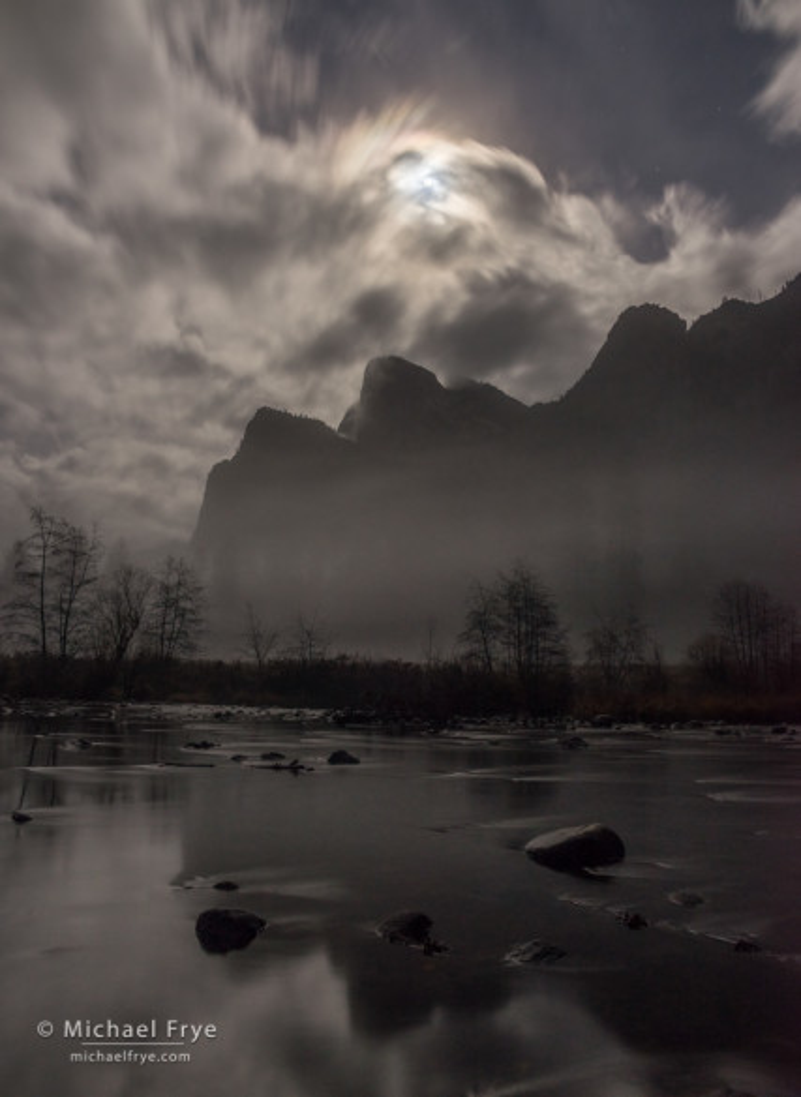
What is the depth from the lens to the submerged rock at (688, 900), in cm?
851.6
